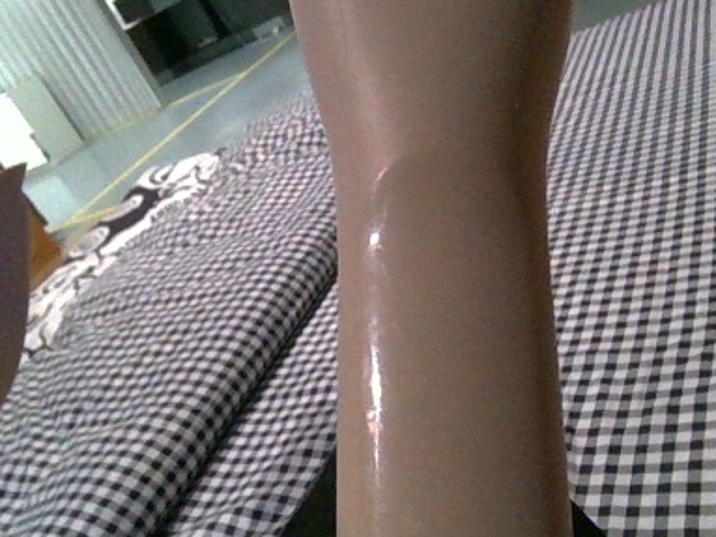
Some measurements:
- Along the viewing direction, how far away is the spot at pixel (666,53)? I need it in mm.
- 1324 mm
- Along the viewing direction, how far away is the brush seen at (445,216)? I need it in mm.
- 73 mm
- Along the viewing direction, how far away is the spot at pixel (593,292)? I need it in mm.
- 830 mm
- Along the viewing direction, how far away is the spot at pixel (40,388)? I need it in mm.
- 1081 mm
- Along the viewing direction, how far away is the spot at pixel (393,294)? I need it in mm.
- 71 mm
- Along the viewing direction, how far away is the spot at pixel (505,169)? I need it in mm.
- 76 mm
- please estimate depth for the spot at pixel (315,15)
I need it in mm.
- 87 mm
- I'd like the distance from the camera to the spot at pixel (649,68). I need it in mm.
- 1304 mm
